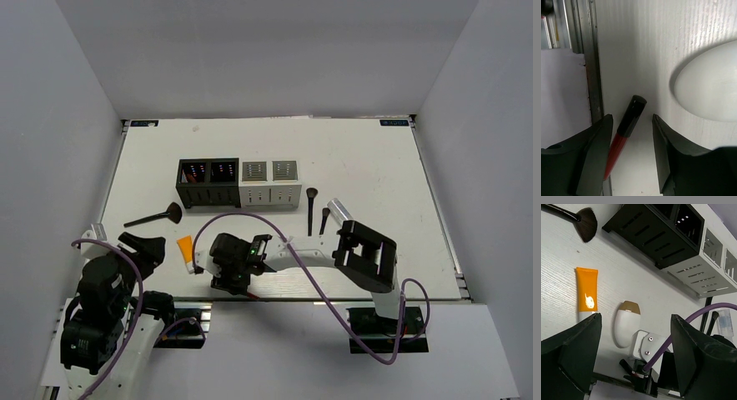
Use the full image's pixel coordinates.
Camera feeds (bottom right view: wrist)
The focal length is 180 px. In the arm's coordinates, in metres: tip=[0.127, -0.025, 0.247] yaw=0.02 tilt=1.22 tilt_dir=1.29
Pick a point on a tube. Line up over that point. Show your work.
Tube: at (586, 292)
Spot straight below the gripper: (556, 329)
Offset right in the image ≈ 0.045 m
Offset up in the image ≈ 0.072 m
Image right, in the arm's axes = (cos(yaw), sin(yaw)) = (cos(0.02), sin(0.02)) = (1.000, 0.020)
Image up, in the arm's axes = (-sin(yaw), cos(yaw)) = (-0.020, 1.000)
Move = offset right * image right + offset up * image up = 0.045 * (1.000, 0.020) + 0.072 * (-0.020, 1.000) = (0.044, 0.073) m
Target = tip + move = (0.127, -0.025) + (0.044, 0.073) = (0.171, 0.048) m
Distance to move = sqrt(0.044^2 + 0.073^2) = 0.085 m
Lined up to begin with (within 0.02 m)? 0.085 >= 0.02, so no
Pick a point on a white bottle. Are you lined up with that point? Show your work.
White bottle: at (624, 323)
Spot straight below the gripper: (556, 329)
Offset right in the image ≈ 0.130 m
Offset up in the image ≈ 0.016 m
Image right, in the arm's axes = (cos(yaw), sin(yaw)) = (cos(0.02), sin(0.02)) = (1.000, 0.020)
Image up, in the arm's axes = (-sin(yaw), cos(yaw)) = (-0.020, 1.000)
Move = offset right * image right + offset up * image up = 0.130 * (1.000, 0.020) + 0.016 * (-0.020, 1.000) = (0.130, 0.019) m
Target = tip + move = (0.127, -0.025) + (0.130, 0.019) = (0.257, -0.006) m
Distance to move = sqrt(0.130^2 + 0.019^2) = 0.131 m
Lined up (within 0.02 m)? 0.131 >= 0.02, so no
